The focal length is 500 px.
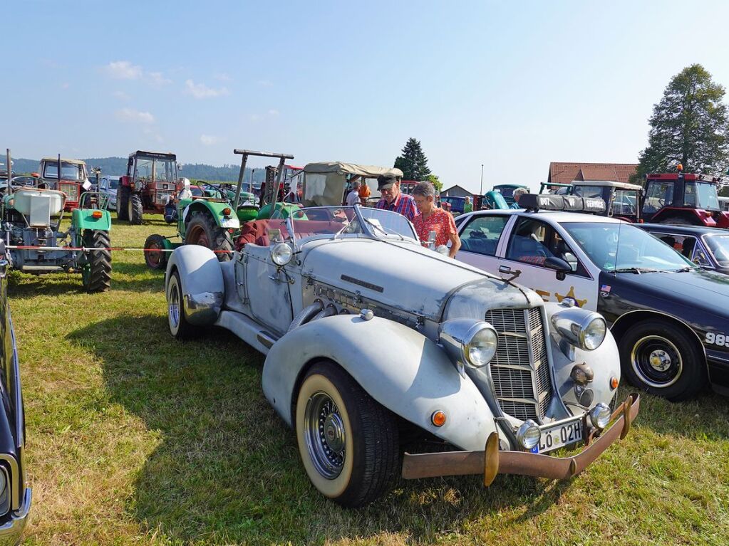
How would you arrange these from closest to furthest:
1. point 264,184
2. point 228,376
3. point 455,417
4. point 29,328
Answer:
point 455,417, point 228,376, point 29,328, point 264,184

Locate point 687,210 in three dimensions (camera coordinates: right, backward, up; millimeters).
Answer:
(8825, -13539, 1714)

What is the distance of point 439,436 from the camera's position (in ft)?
7.73

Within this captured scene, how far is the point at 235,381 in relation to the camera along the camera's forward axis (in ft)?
13.9

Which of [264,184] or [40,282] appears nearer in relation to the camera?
[40,282]

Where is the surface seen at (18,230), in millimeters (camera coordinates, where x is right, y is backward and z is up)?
(-5030, -7207, 622)

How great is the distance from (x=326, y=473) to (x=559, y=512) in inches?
51.7

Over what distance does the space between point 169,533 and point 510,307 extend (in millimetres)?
2143

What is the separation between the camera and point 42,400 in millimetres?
3730

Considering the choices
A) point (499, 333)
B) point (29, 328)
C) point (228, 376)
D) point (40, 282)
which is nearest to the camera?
point (499, 333)

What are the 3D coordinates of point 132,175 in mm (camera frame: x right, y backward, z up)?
(-8722, -18594, 3665)

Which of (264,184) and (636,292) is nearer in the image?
(636,292)

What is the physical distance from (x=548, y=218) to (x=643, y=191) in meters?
11.9

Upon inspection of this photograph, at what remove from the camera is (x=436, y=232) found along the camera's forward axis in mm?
5340

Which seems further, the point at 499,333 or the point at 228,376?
the point at 228,376

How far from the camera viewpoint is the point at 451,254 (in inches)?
218

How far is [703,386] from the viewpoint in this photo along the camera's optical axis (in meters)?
4.32

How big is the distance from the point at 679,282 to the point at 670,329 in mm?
573

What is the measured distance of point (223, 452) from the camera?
3170mm

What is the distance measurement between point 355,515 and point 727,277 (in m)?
4.70

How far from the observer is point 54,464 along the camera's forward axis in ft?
9.68

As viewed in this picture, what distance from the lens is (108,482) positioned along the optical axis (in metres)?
2.80

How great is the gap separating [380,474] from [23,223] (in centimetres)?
750
